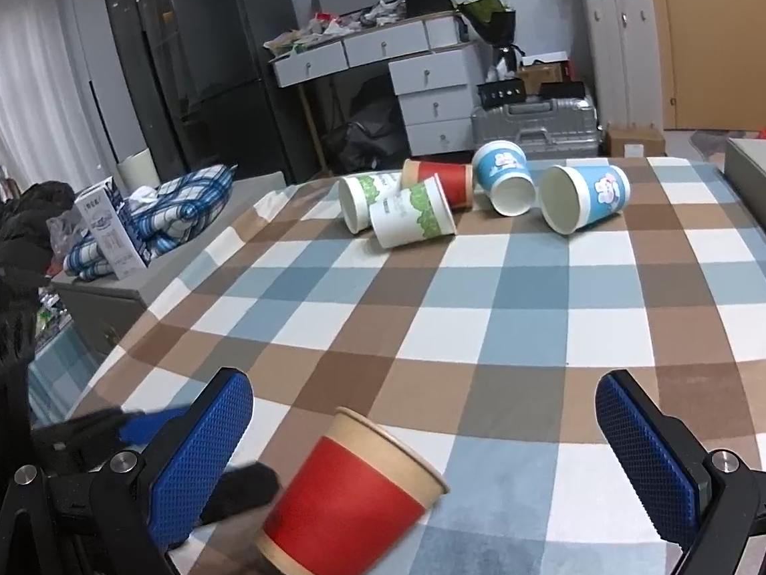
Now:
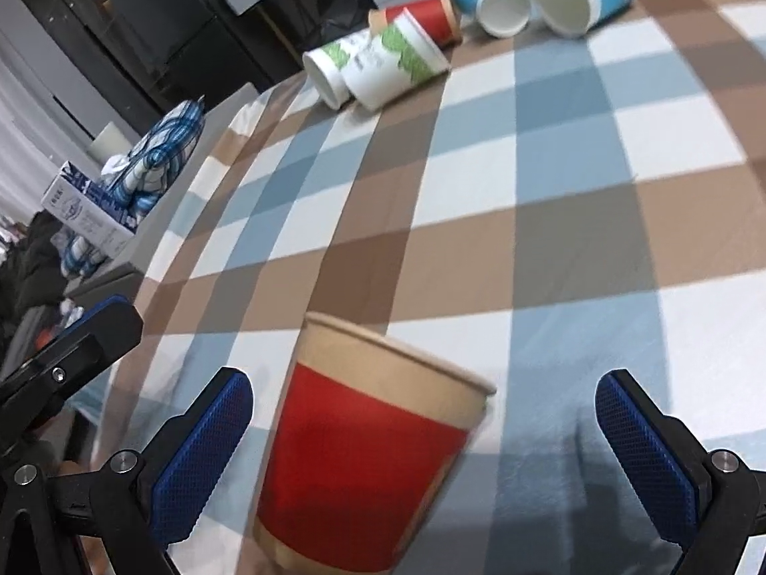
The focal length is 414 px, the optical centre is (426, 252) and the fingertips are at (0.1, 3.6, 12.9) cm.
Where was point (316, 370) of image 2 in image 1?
[339, 443]
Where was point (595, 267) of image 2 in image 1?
[520, 419]
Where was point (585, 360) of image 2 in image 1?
[497, 477]
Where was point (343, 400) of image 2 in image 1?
[354, 466]
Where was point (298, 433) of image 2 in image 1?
[317, 480]
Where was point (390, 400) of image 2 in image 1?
[386, 475]
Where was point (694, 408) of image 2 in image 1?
[563, 521]
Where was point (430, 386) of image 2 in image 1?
[411, 472]
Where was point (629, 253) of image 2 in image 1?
[546, 415]
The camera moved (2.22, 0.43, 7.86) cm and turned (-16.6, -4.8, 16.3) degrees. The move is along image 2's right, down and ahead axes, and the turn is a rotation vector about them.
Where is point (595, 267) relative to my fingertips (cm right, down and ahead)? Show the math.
Match in image 1: (520, 419)
Lens distortion: too large to triangulate
Estimated depth ≈ 17.0 cm
Right of the camera ≈ 7.4 cm
Down from the camera ≈ 0.6 cm
Offset = (right, down, depth) − fingertips = (7.4, 0.6, 17.0) − (0.1, 3.6, 12.9) = (7.3, -3.0, 4.1) cm
Between the fingers? no
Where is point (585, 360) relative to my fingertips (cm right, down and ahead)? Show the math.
Match in image 1: (497, 477)
Lens distortion: too large to triangulate
Estimated depth ≈ 14.7 cm
Right of the camera ≈ 6.1 cm
Down from the camera ≈ 4.1 cm
Offset = (right, down, depth) − fingertips = (6.1, 4.1, 14.7) − (0.1, 3.6, 12.9) = (6.0, 0.5, 1.8) cm
Between the fingers? no
